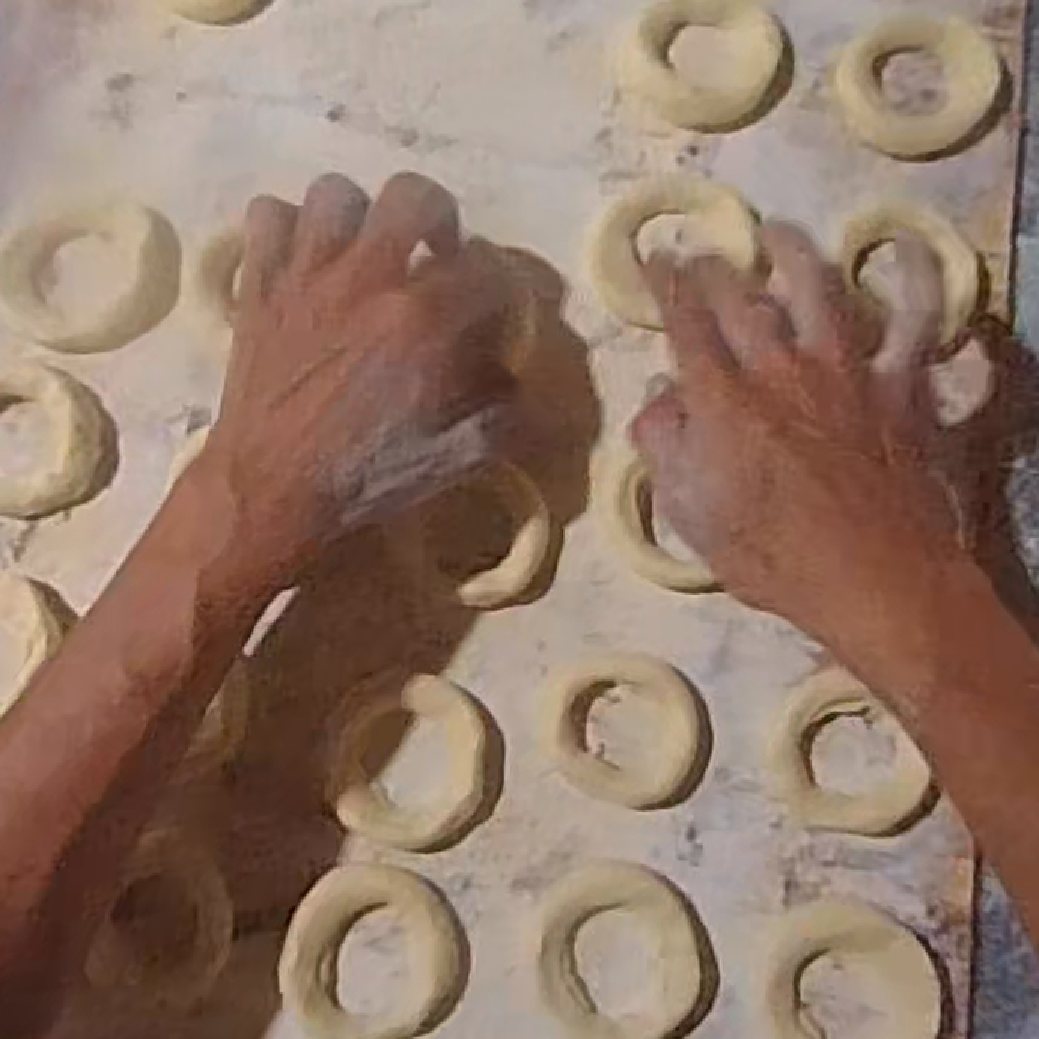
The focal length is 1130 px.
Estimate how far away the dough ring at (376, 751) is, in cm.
42.6
